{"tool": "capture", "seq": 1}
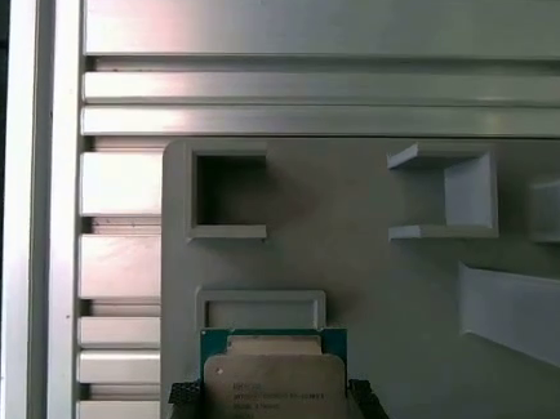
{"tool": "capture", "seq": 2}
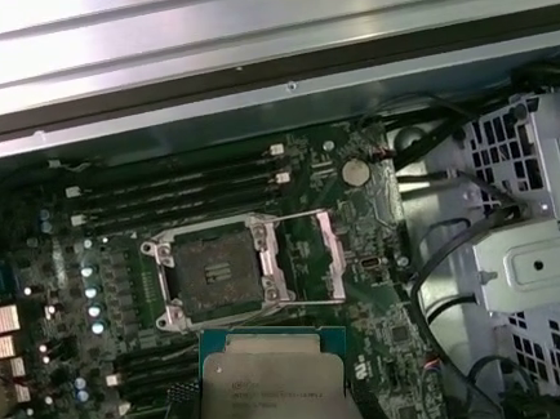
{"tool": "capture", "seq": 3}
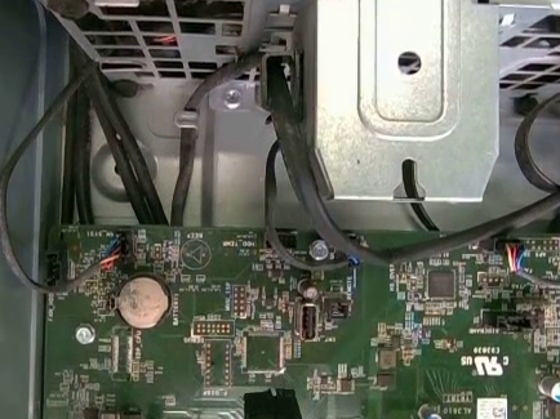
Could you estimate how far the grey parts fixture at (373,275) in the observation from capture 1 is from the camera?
9.7 in.
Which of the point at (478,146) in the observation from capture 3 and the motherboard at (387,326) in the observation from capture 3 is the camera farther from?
The motherboard at (387,326) in the observation from capture 3.
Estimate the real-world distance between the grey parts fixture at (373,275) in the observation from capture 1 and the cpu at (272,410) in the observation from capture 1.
4.3 in.
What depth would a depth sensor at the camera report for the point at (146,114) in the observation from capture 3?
8.8 in.
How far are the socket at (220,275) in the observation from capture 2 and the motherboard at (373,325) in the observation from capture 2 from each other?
4.7 in.
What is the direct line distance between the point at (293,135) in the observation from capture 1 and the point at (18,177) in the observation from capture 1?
5.3 in.
